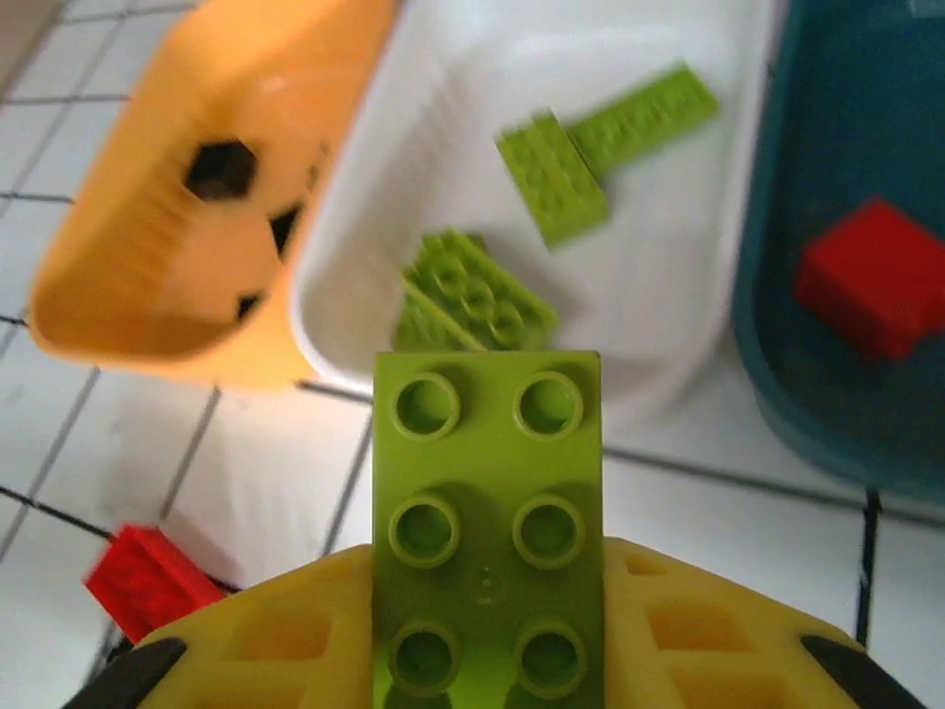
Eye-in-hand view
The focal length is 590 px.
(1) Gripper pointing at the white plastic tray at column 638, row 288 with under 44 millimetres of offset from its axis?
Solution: no
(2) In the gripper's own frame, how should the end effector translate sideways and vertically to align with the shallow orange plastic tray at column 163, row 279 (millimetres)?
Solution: left 191 millimetres, then down 41 millimetres
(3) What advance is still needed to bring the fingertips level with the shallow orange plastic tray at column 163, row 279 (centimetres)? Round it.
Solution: roughly 27 centimetres
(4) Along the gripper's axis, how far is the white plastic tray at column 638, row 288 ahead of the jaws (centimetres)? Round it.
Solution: roughly 17 centimetres
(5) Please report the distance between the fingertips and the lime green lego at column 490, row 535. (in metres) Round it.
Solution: roughly 0.02 metres
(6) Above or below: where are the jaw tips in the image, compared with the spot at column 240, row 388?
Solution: below
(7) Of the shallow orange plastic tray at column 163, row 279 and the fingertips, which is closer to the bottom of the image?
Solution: the fingertips
